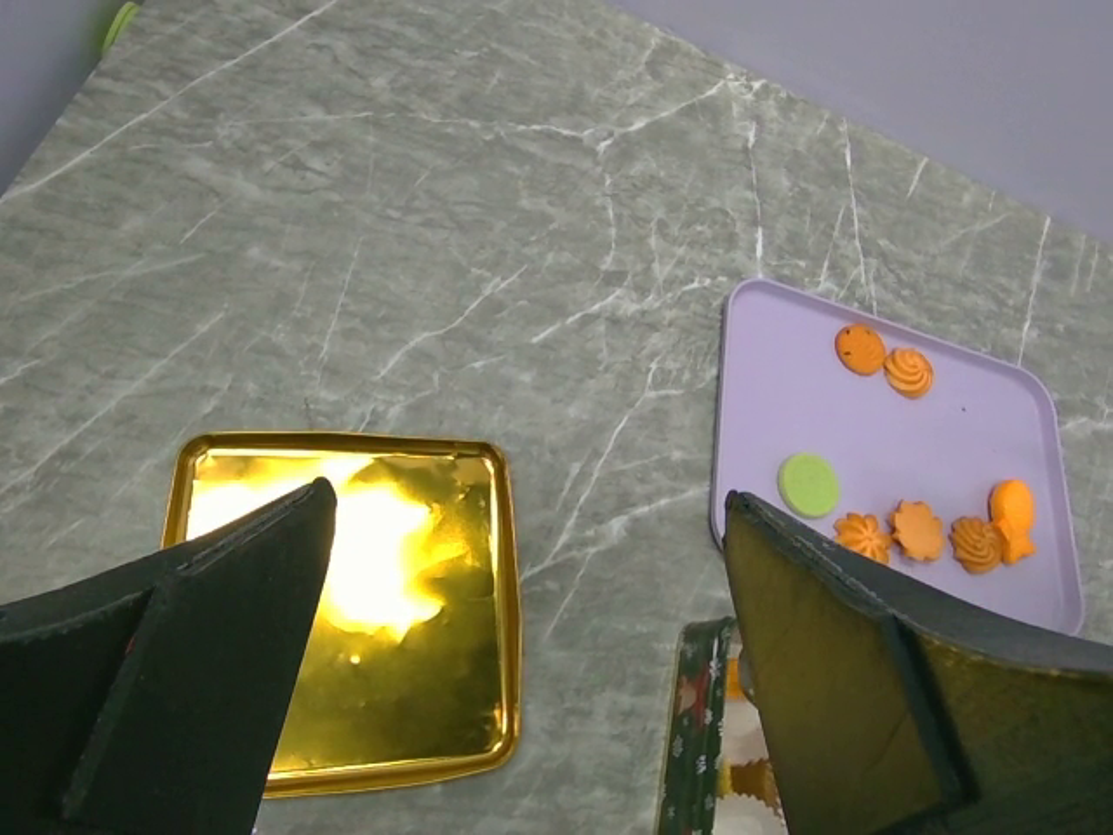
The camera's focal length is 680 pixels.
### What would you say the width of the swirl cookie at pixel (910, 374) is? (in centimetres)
In reality, the swirl cookie at pixel (910, 374) is 4.1 centimetres wide.

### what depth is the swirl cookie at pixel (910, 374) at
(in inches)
The distance from the camera to the swirl cookie at pixel (910, 374) is 20.5 inches.

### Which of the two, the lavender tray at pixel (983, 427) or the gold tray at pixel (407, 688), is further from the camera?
Of the two, the lavender tray at pixel (983, 427) and the gold tray at pixel (407, 688), the farther is the lavender tray.

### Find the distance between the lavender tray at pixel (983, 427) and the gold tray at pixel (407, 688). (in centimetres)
The distance separating the lavender tray at pixel (983, 427) and the gold tray at pixel (407, 688) is roughly 47.9 centimetres.

